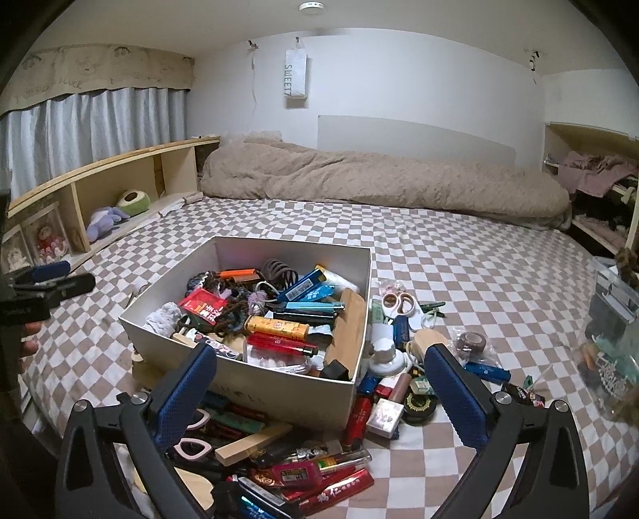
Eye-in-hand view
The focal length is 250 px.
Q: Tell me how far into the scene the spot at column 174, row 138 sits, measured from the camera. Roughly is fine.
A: It's roughly 1.17 meters from the lens.
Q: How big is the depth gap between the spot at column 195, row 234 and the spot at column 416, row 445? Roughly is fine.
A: The spot at column 195, row 234 is 0.52 meters farther back.
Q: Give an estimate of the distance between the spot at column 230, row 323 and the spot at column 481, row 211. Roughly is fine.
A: I'd say 1.05 meters.
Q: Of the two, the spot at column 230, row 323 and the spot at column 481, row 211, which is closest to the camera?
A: The spot at column 230, row 323 is nearer.
